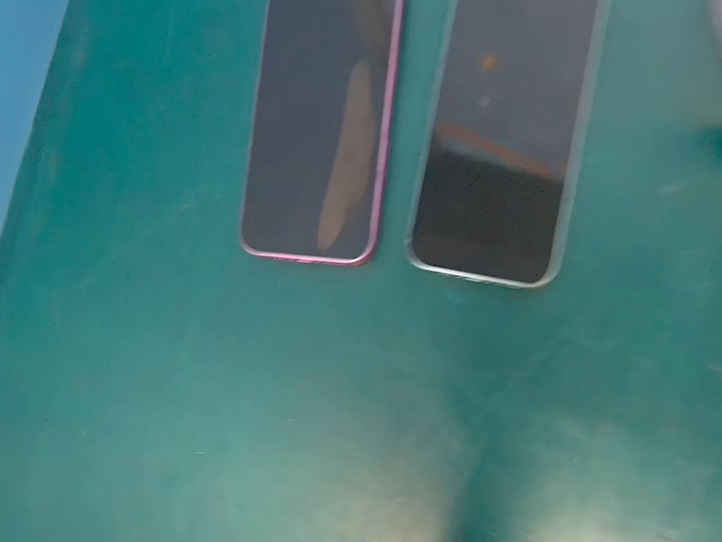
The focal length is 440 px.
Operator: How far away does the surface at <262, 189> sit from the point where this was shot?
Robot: 24.4 cm
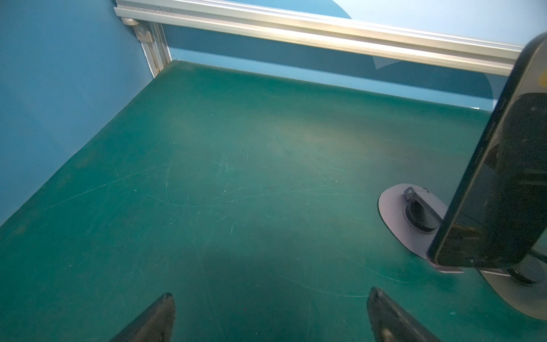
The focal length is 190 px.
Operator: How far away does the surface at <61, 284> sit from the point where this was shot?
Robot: 14.4 cm
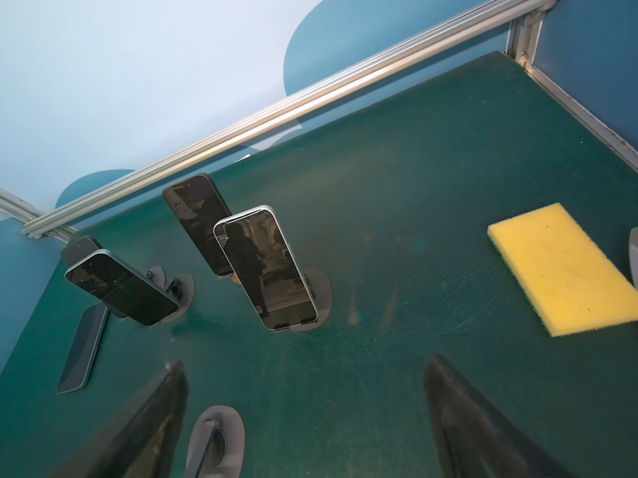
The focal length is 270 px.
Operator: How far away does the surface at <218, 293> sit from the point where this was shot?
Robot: 44.9 cm
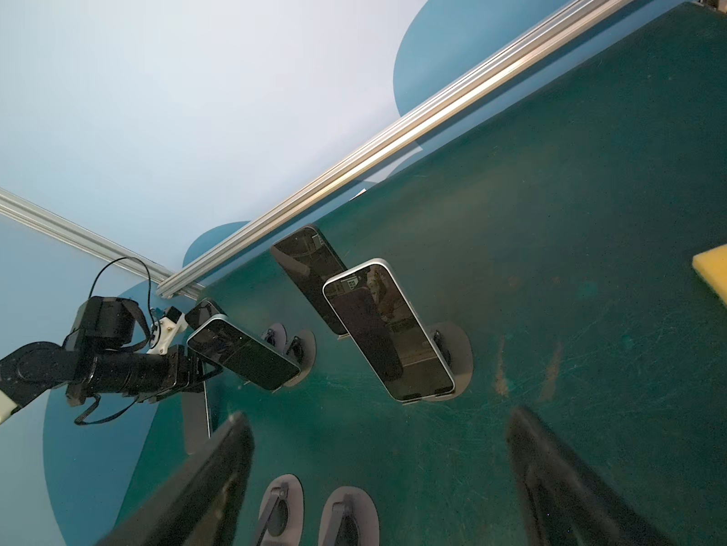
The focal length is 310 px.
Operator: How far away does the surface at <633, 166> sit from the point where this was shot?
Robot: 31.3 cm
